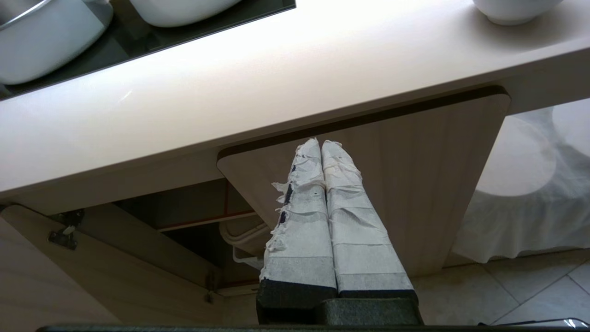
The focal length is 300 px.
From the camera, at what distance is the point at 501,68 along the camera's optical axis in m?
0.341

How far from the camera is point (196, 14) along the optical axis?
0.582m

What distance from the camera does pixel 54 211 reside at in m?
0.579

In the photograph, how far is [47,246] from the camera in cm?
58.7

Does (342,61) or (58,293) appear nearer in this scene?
(342,61)

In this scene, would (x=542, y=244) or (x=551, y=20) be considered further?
(x=542, y=244)

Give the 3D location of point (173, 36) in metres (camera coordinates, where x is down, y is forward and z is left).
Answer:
(-0.275, 0.614, 0.252)

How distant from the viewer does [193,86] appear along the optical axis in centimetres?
49.1

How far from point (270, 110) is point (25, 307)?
577 mm

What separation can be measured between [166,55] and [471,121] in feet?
1.774

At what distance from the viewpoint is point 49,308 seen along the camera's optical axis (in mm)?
576

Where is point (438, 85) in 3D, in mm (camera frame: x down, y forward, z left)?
(-100, 353, -168)

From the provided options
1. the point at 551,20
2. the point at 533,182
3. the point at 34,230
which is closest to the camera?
the point at 551,20

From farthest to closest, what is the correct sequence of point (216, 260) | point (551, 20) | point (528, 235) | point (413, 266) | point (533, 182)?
1. point (216, 260)
2. point (413, 266)
3. point (528, 235)
4. point (533, 182)
5. point (551, 20)

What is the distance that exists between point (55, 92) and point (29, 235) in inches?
11.42

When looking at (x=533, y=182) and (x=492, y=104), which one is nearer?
(x=492, y=104)

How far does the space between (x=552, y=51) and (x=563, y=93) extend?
9.4 cm

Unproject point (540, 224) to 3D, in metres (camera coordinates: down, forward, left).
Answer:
(0.136, 0.740, -0.611)

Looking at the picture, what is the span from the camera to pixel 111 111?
0.518 m

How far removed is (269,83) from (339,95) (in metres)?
0.115

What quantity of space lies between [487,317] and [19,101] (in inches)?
54.78

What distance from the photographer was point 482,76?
0.346m

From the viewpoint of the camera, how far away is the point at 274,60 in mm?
472
